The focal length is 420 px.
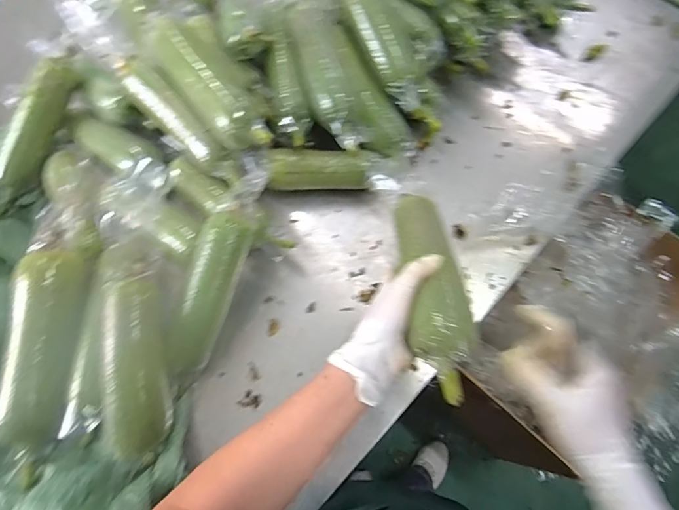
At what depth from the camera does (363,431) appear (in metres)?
0.51

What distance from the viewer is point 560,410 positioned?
1.091 ft

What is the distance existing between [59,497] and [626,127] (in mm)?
895

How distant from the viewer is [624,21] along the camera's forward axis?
0.73 m

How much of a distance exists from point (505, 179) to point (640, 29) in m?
0.41

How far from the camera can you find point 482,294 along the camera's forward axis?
569 millimetres

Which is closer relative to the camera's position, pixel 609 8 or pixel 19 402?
pixel 19 402

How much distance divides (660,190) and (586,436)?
1.60m

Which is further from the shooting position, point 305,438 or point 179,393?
point 179,393

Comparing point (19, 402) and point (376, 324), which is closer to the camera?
point (376, 324)

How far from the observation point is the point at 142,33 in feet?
1.96

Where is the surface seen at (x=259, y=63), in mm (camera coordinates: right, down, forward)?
(-121, -290, 639)

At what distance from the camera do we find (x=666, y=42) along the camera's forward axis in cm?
70.4

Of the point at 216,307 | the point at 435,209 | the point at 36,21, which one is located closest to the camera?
the point at 435,209

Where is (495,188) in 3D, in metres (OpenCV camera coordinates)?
(0.236, -0.100, 0.620)

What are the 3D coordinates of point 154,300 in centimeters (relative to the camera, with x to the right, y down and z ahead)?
(-21.7, 5.4, 50.0)

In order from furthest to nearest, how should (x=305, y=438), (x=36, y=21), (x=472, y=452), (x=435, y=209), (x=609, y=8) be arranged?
(x=472, y=452)
(x=36, y=21)
(x=609, y=8)
(x=435, y=209)
(x=305, y=438)

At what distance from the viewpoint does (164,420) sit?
1.617 feet

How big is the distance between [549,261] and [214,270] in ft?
2.15

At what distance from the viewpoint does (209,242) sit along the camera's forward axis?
0.52 metres

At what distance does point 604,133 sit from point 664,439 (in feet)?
3.10

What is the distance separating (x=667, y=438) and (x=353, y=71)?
125.5cm

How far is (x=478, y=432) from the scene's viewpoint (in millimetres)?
1197
